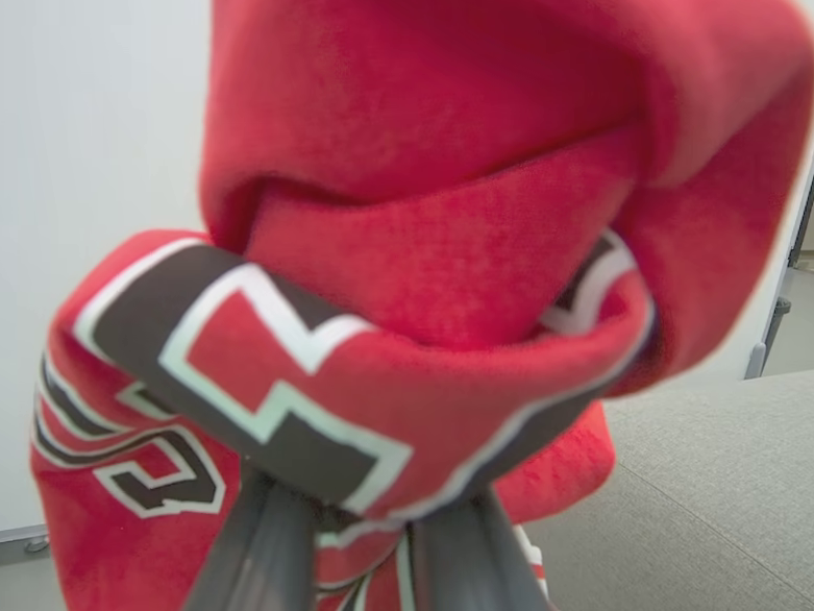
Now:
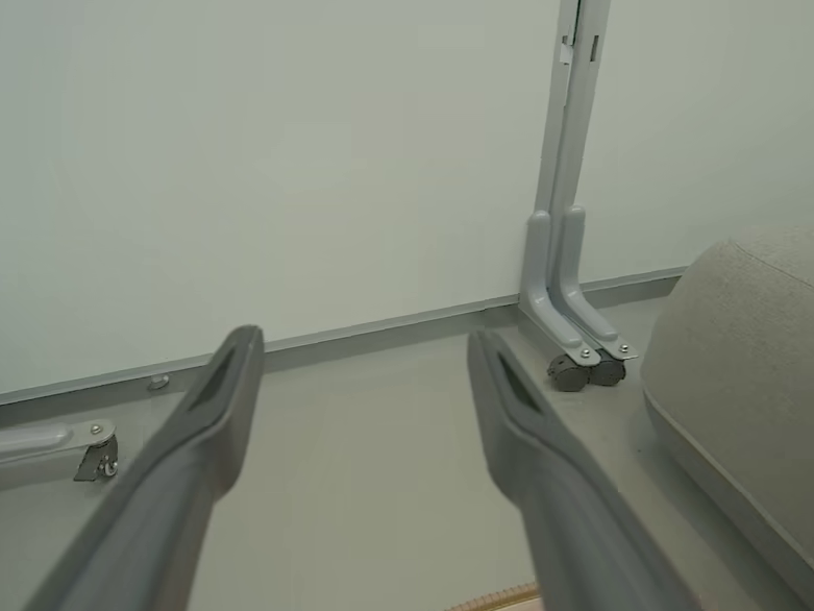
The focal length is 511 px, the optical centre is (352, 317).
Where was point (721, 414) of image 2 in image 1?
[570, 580]
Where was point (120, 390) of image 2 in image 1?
out of view
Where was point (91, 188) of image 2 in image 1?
[3, 348]
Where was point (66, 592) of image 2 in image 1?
on the gripper
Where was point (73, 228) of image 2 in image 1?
out of view
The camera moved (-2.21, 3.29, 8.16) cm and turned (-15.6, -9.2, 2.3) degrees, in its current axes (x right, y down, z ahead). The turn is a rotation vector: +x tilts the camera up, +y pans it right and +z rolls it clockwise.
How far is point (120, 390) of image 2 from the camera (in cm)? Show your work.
In image 1: out of view, so can't triangulate
Depth by eye ≈ 86.7 cm
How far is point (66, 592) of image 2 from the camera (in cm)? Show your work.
In image 1: it moves with the camera, so can't triangulate
Depth by eye ≈ 5.6 cm
